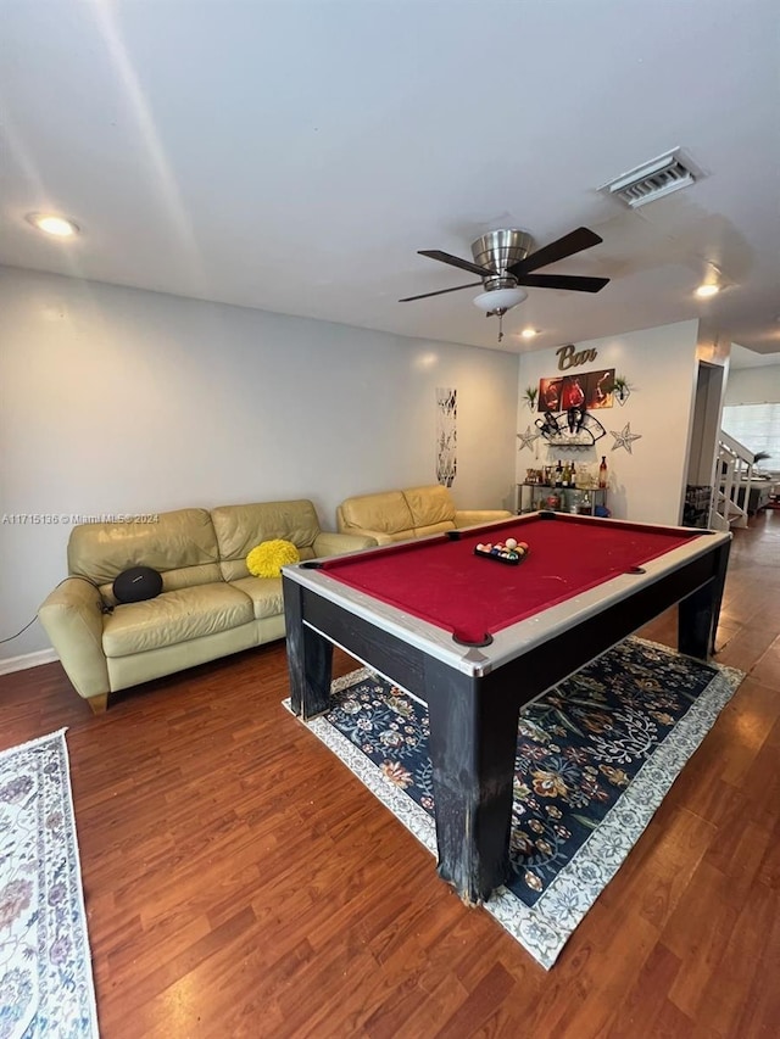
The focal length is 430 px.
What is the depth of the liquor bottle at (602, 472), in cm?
473.0
